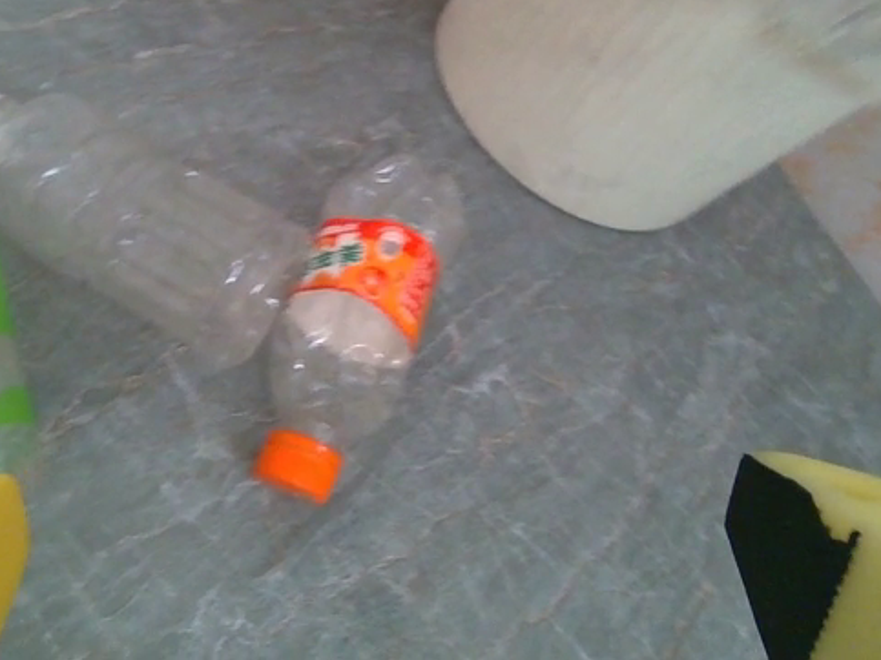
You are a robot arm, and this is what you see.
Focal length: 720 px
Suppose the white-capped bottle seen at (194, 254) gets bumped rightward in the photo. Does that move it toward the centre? Yes
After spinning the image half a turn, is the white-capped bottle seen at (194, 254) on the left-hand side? No
